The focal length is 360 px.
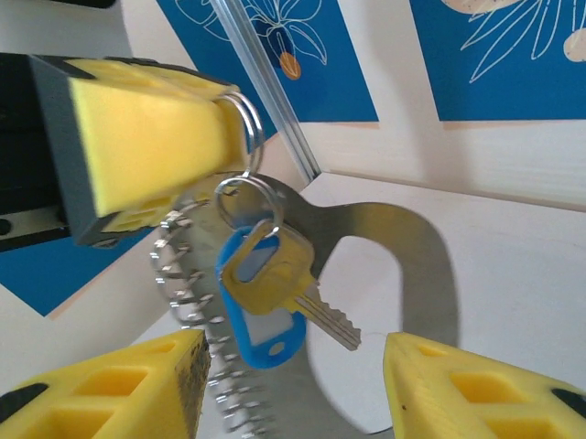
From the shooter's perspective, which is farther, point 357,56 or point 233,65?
point 233,65

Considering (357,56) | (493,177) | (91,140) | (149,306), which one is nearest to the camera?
(91,140)

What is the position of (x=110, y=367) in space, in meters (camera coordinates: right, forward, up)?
(-0.036, 0.071, -0.030)

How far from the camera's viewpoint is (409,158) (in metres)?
0.672

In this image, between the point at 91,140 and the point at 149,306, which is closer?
the point at 91,140

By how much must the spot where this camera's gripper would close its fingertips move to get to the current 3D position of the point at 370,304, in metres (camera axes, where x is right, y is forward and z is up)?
(0.113, 0.423, -0.088)

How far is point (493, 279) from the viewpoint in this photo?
1.503 ft

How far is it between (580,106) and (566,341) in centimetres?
26.7

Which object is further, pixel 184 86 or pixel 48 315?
pixel 48 315

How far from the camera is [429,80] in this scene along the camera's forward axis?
0.534 m

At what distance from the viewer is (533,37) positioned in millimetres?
404

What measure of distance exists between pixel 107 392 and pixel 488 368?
77 millimetres

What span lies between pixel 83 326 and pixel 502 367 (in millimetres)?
794

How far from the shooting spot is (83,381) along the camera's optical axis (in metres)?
0.066

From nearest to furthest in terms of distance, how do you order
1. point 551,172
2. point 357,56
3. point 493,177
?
point 551,172 → point 493,177 → point 357,56

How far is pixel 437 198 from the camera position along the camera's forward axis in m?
0.627

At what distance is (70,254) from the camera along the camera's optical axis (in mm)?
660

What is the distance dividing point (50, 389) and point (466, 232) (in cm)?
56.5

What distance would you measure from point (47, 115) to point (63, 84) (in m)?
0.023

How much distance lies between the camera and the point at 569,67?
0.398 meters

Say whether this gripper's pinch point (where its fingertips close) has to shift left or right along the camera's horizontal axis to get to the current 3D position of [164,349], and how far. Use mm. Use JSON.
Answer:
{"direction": "left", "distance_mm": 30}

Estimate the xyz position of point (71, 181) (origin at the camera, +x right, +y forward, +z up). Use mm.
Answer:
(-63, 103, 11)

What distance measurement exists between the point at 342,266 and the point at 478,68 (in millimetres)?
348

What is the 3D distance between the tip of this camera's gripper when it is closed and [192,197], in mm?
49

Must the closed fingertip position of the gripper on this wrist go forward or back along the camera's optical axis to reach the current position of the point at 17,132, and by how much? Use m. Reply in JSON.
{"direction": "forward", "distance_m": 0.023}

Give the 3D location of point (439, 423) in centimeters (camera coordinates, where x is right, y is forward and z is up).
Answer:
(2.5, 6.1, -3.5)

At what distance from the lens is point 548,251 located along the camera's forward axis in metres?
0.453
